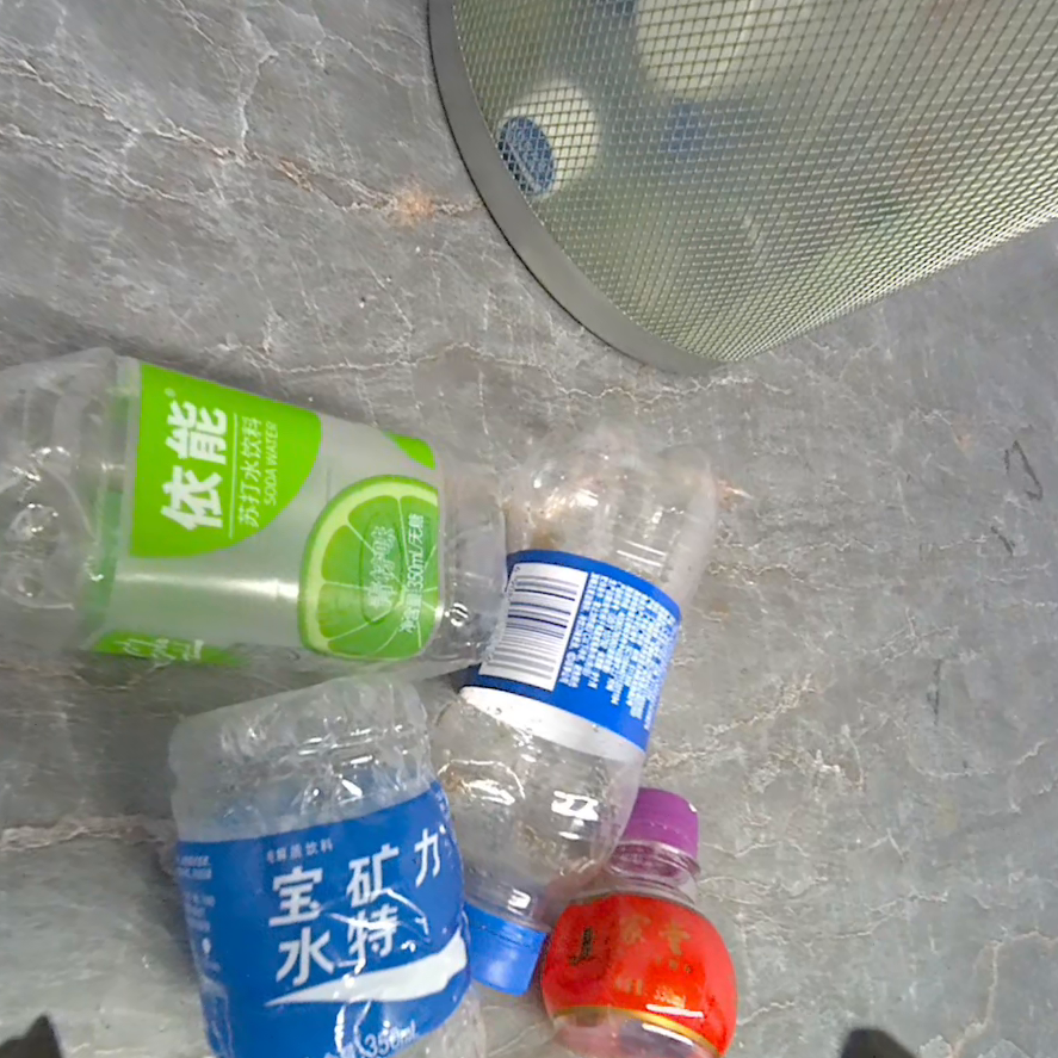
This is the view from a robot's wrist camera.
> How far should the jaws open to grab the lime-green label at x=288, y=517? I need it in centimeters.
About 7.1 centimeters, judging by the image.
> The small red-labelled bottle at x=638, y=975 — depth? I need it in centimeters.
Estimated at 22.9 centimeters.
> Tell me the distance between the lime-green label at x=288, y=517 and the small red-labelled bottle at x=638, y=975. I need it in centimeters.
Estimated: 15.5 centimeters.
